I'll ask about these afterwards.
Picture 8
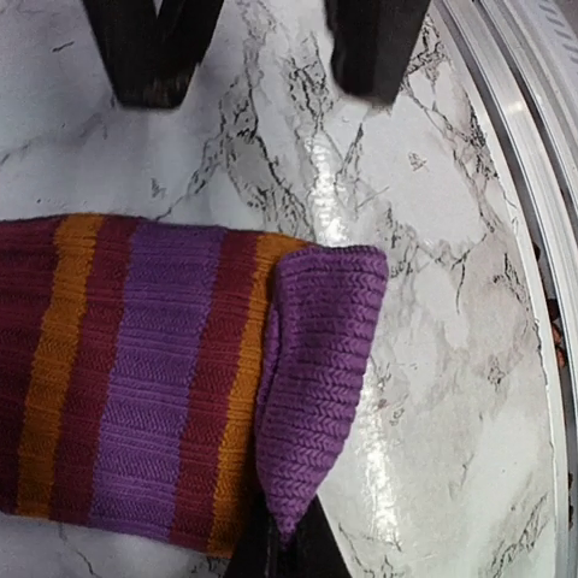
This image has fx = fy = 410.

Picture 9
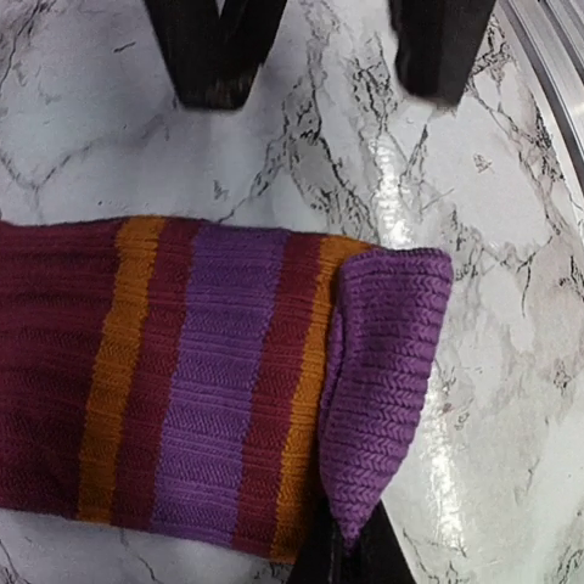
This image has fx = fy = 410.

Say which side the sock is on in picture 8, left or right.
left
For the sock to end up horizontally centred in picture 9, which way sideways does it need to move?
right
